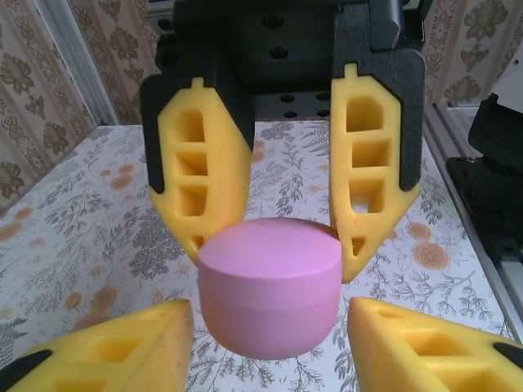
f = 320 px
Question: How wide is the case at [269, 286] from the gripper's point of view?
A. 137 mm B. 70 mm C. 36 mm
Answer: C.

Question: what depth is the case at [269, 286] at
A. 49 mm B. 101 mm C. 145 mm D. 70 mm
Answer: D.

